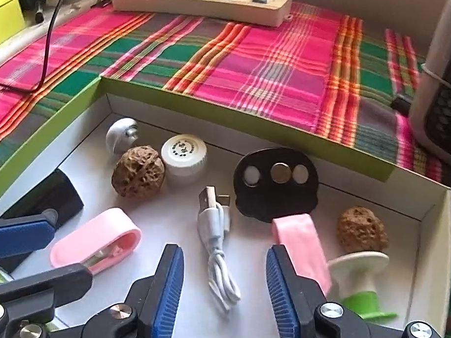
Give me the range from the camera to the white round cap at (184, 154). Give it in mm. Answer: 172
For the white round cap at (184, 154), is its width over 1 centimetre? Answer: yes
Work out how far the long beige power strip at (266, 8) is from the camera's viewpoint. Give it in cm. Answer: 31.4
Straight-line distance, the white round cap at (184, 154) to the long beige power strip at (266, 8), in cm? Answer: 24.5
